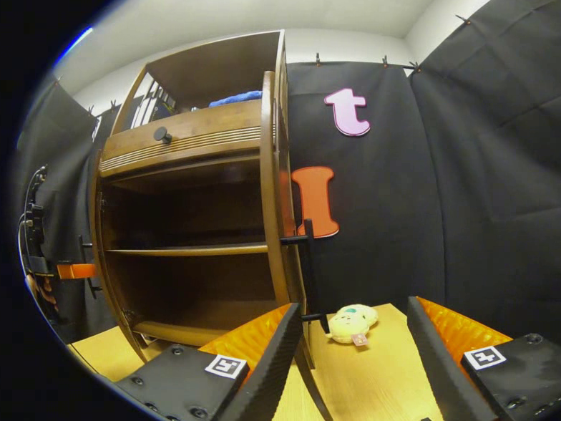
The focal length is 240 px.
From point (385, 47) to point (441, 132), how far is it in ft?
6.240

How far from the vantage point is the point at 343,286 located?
0.940 metres

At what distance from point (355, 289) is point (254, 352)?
96.1cm

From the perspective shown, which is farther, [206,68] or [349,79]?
[349,79]

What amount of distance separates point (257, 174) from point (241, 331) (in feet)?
1.982

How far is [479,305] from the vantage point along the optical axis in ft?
1.901

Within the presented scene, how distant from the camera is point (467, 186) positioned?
69.3cm

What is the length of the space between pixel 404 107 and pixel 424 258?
0.883 metres

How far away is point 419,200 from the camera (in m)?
0.885

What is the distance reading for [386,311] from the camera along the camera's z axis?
0.791 metres

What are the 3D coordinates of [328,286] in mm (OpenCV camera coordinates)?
(196, 387, 954)

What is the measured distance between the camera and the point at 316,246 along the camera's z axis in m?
0.974

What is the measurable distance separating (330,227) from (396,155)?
49.4 cm

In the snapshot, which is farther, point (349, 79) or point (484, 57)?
point (349, 79)

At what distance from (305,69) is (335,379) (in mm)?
1527

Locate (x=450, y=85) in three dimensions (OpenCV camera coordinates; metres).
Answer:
(0.751, -0.697, 0.709)

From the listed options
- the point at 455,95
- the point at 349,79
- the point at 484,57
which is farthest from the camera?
the point at 349,79

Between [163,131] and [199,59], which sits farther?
[199,59]

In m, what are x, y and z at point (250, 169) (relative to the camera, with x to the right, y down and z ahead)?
(-0.085, -0.122, 0.604)

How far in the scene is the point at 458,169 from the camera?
742 mm

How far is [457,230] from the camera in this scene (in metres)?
0.746

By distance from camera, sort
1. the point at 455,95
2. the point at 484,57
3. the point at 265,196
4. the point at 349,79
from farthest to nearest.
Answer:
the point at 349,79
the point at 455,95
the point at 484,57
the point at 265,196

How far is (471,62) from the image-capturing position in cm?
52.8
